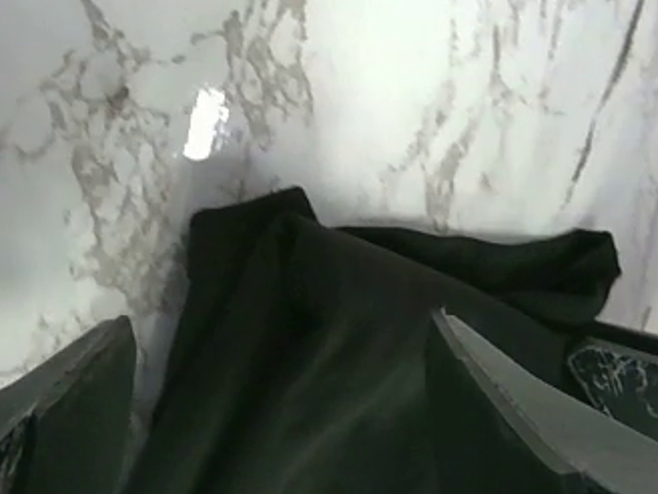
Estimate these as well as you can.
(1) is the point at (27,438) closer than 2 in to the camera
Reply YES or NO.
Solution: NO
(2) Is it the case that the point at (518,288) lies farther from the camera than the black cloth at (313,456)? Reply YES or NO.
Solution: YES
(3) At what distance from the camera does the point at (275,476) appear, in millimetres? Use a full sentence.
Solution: The camera sees the point at (275,476) at a depth of 192 mm.
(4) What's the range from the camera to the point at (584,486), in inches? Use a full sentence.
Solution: In this image, the depth of the point at (584,486) is roughly 2.9 in.
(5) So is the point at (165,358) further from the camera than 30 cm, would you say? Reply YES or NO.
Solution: NO
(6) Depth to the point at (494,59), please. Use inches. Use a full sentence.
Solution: Looking through the camera, the point at (494,59) is about 8.9 in away.
